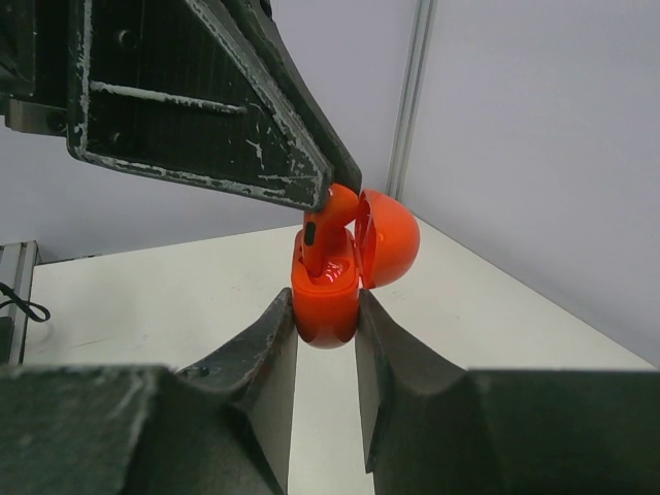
Between the surface at (129, 152) and the surface at (385, 325), which is further from where the shot was taken?
The surface at (129, 152) lies farther out.

Are the camera and the earbud at (328, 229) separated by more than 29 cm?
nope

Can you tell me which is farther away, the surface at (520, 332) or the red-orange charging case at (326, 299)?
The surface at (520, 332) is deeper.

Depth check: is the surface at (77, 128) in front of the surface at (612, 323) from the camera's point of view?
yep

Give me the depth of the surface at (173, 72).
It's about 11.9 cm away.

